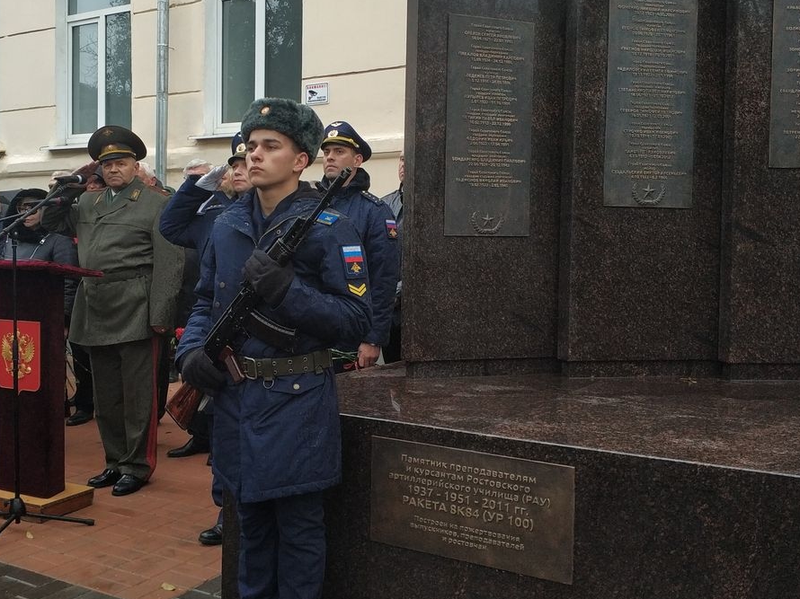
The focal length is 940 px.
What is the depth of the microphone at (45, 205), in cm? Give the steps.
Edge pixels: (17, 208), (74, 202)
Real size across the line of sight ~ 30.9 cm
Size in pixels = sqrt((74 - 17)**2 + (208 - 202)**2) = 57 px
Depth = focal length * real size / size in pixels = 940 * 30.9 / 57 = 509.6 cm
